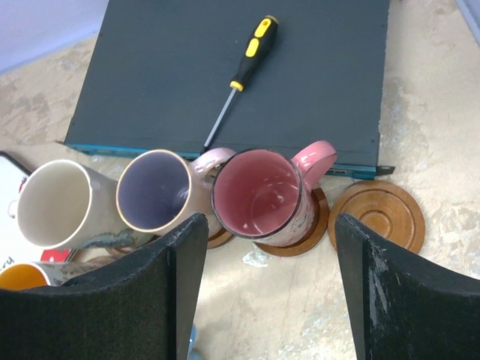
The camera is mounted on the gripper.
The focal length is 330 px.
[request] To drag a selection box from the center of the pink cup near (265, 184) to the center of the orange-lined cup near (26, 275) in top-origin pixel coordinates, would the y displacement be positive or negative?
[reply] positive
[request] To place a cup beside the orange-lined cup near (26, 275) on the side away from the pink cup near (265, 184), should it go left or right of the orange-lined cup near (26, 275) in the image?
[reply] left
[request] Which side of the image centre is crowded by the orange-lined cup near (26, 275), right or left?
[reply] left
